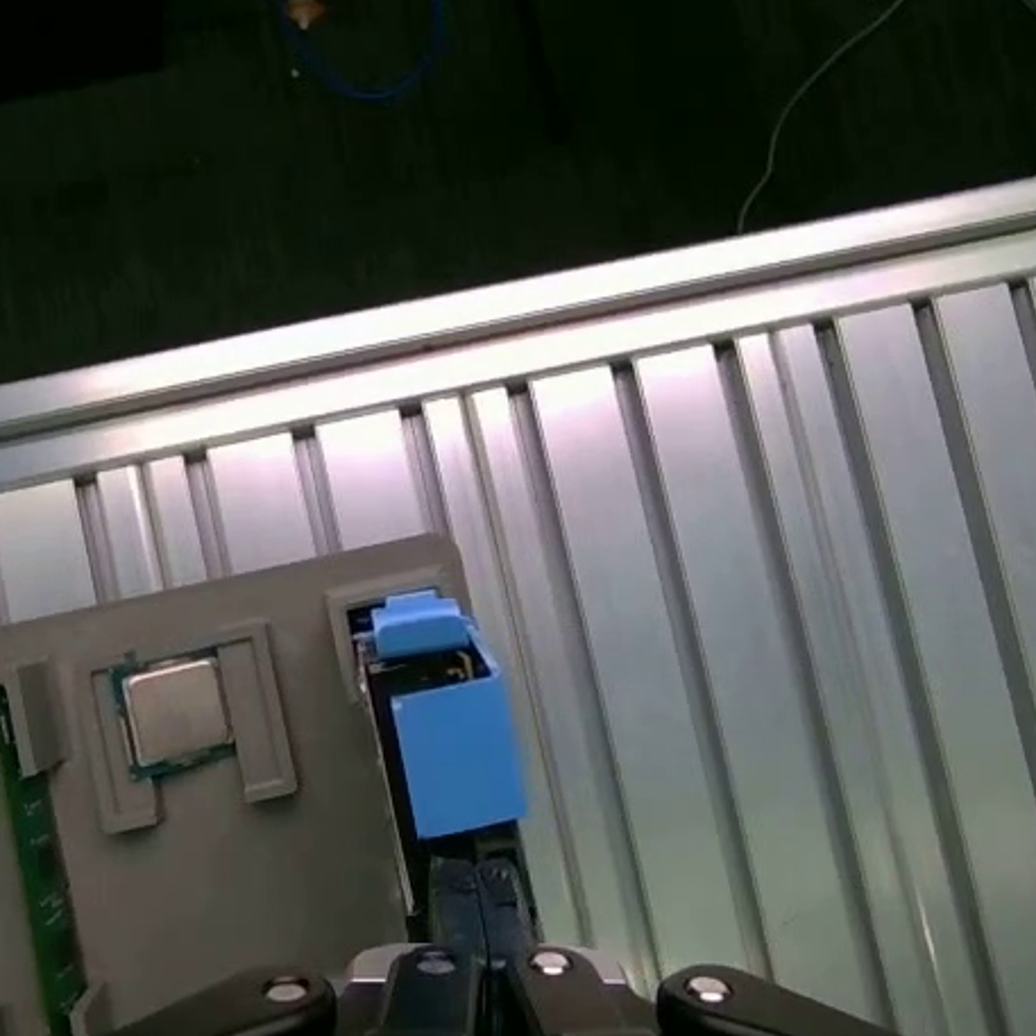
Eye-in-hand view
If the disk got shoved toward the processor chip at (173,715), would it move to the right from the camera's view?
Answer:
no
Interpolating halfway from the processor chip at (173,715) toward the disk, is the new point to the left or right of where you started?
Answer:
right
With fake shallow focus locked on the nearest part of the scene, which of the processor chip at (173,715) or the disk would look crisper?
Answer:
the disk
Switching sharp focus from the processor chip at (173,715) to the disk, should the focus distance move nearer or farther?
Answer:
nearer
